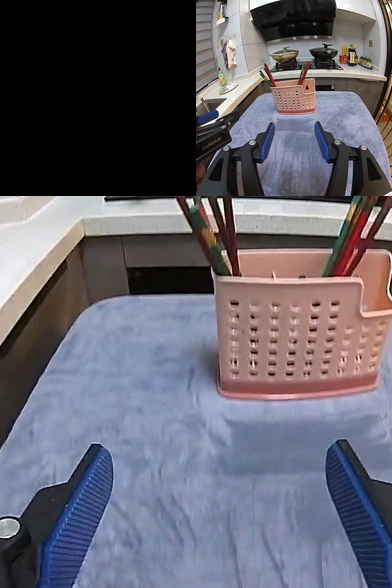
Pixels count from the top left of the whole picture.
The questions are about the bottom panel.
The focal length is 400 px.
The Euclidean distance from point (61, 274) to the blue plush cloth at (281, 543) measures 58 cm.
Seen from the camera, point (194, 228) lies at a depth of 30 cm.
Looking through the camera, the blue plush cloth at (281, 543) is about 30 cm away.
